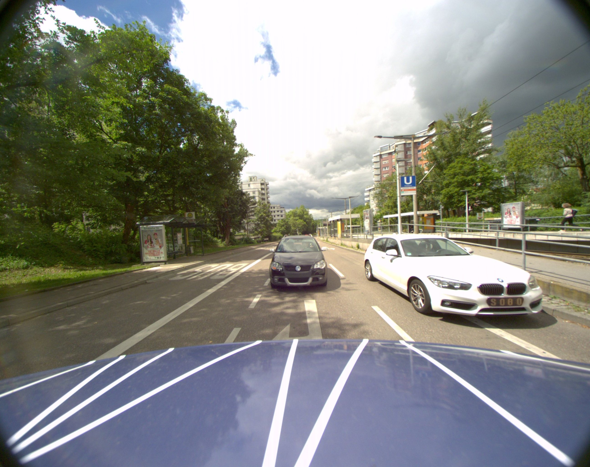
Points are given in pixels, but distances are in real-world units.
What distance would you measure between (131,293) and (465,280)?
875cm

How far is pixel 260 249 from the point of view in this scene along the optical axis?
25291mm

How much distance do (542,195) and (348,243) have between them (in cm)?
3297

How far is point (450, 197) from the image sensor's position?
146ft

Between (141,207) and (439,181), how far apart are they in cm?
5261

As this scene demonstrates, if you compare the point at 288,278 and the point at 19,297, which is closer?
the point at 288,278

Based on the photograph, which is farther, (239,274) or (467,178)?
(467,178)

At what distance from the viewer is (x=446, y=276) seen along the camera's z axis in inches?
139

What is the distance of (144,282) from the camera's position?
24.9 feet

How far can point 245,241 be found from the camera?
135 ft

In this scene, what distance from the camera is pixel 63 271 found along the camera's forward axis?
10.5 meters

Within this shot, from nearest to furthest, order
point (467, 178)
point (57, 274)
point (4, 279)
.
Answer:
point (4, 279), point (57, 274), point (467, 178)

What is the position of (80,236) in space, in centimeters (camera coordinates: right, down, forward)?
(-1333, 2, 1279)

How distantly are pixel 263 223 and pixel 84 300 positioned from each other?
47145mm

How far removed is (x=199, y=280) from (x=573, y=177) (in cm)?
4735

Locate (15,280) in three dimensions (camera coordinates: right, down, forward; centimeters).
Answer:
(-1164, 186, 858)

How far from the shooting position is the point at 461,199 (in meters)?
39.4

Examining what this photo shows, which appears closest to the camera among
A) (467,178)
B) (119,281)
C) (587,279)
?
(587,279)

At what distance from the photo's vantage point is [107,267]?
12.4 metres

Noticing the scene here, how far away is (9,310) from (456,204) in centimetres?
5187

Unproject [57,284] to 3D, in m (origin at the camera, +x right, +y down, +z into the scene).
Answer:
(-8.93, 1.80, 7.76)

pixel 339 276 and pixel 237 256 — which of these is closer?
pixel 339 276

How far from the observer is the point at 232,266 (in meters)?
11.5
